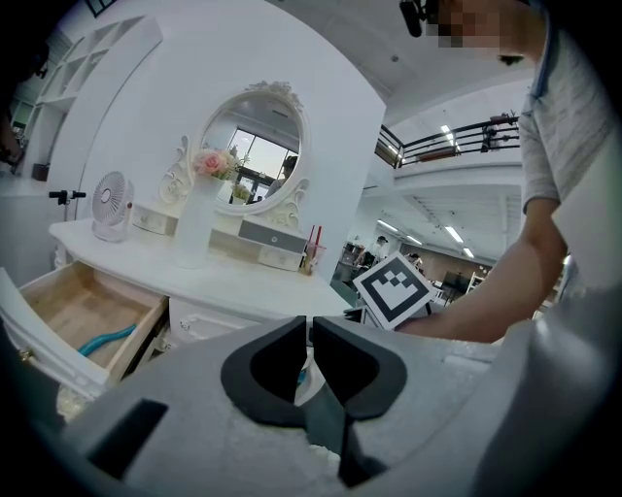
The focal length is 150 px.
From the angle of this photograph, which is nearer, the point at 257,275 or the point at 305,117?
the point at 257,275

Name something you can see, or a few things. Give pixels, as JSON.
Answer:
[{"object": "oval mirror", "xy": [251, 155]}]

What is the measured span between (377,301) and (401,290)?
27 millimetres

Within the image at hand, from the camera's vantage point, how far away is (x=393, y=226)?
169.23 inches

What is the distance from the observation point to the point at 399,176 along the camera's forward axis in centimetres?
264.4

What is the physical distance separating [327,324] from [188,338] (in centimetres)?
38.4

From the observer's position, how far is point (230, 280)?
360 millimetres

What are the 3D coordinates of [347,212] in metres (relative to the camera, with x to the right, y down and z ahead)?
(0.208, -0.196, 0.822)

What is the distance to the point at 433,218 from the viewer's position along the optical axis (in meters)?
3.57

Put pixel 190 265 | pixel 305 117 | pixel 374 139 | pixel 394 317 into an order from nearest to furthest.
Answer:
pixel 394 317, pixel 190 265, pixel 305 117, pixel 374 139

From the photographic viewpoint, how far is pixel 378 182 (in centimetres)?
288.6

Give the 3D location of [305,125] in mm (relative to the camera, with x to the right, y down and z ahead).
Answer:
(-28, -593, 604)

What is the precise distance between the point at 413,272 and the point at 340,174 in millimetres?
750

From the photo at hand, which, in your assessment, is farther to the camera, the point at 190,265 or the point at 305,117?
the point at 305,117

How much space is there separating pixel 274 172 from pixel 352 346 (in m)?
0.76

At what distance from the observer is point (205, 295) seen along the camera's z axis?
25.6 centimetres

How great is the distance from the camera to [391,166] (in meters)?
2.77

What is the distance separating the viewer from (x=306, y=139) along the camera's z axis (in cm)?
62.7
